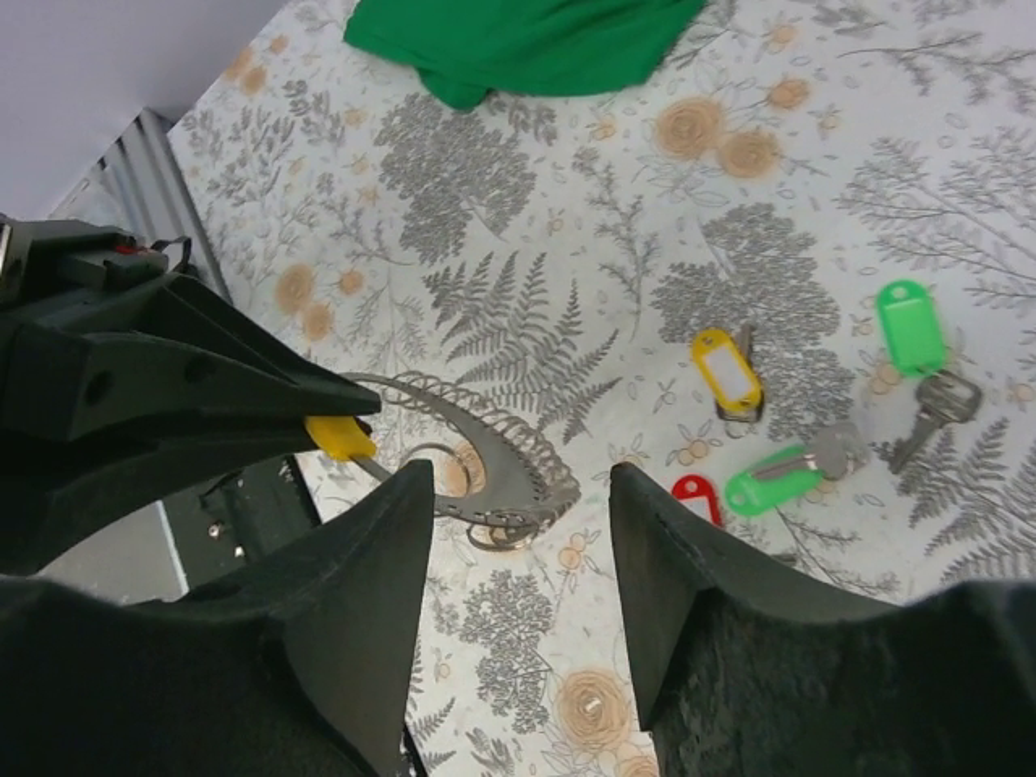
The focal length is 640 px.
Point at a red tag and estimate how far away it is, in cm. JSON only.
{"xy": [692, 486], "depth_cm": 32.4}
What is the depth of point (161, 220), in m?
0.57
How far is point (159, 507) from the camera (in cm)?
49.2
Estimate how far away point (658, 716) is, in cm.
9.6
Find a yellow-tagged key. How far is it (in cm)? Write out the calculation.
Pixel: (735, 387)
Endpoints: (704, 332), (748, 408)
Apparent span = √((748 − 704)² + (408 − 332)²) = 88 px
Real span ≈ 4.6 cm
Depth = focal length × real span ÷ apparent span = 640 × 4.6 ÷ 88 = 33.5 cm
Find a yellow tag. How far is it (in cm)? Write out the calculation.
Pixel: (335, 436)
Endpoints: (311, 438), (368, 438)
Apparent span = 368 − 311 = 57 px
Real span ≈ 1.7 cm
Depth = focal length × real span ÷ apparent span = 640 × 1.7 ÷ 57 = 19.1 cm
